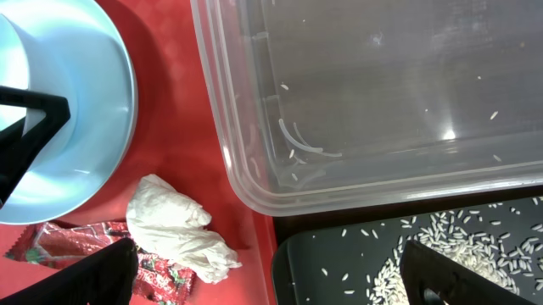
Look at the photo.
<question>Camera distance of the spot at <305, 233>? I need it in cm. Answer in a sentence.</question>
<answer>The range from the camera to the spot at <305, 233> is 20.4cm.</answer>
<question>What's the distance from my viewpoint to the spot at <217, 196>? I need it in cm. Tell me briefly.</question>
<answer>From the lens, the spot at <217, 196> is about 20.8cm away.</answer>
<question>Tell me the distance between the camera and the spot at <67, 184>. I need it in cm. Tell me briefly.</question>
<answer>The spot at <67, 184> lies at roughly 21.4cm from the camera.</answer>
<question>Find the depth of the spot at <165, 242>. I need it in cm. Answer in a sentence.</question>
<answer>The z-distance from the camera to the spot at <165, 242> is 18.1cm.</answer>
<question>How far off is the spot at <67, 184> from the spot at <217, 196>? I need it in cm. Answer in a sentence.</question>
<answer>Measured point to point, the spot at <217, 196> and the spot at <67, 184> are 12.0cm apart.</answer>
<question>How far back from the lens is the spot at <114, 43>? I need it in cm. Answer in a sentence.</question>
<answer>Looking through the camera, the spot at <114, 43> is about 20.4cm away.</answer>
